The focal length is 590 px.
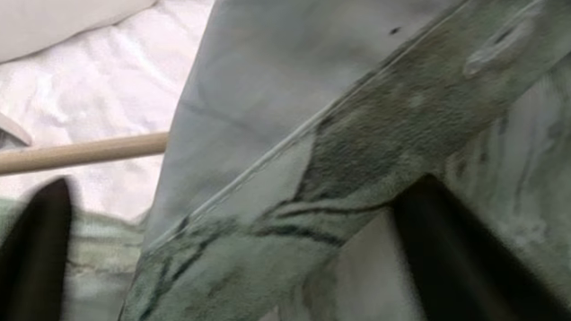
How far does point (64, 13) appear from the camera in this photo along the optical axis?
0.776 meters

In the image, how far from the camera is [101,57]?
2.497 ft

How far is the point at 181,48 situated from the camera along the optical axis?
76.2 cm

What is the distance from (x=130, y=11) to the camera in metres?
0.851
